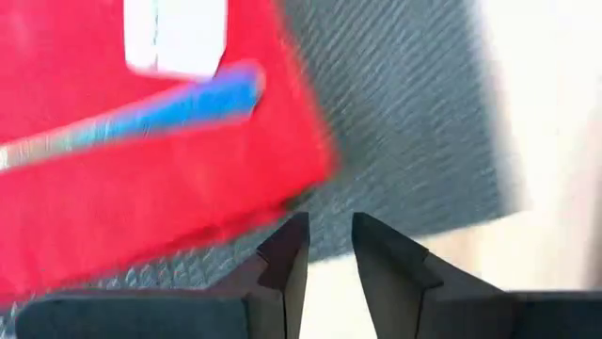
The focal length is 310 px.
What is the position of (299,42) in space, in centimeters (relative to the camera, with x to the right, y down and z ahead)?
(-0.2, -6.0, 14.0)

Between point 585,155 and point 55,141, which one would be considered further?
point 585,155

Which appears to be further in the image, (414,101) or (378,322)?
(414,101)

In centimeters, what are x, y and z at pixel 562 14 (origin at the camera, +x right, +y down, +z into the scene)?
(13.7, -8.4, 15.9)

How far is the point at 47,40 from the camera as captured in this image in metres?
0.127

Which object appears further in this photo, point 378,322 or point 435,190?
point 435,190

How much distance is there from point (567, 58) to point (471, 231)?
10.5 centimetres

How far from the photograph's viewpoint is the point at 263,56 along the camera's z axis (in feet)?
0.450

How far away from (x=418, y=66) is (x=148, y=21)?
0.125m

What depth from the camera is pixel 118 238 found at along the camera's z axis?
12.9 centimetres

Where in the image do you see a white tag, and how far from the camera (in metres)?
[174,35], 0.131 metres

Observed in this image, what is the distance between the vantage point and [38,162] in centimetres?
12.5

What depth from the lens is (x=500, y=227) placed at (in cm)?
15.8

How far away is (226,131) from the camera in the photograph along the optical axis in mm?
135

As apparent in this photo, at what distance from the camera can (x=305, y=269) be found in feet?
0.286

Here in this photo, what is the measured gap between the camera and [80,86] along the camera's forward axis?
0.127m

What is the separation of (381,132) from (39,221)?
6.04 inches

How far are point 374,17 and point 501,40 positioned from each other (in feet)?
0.226
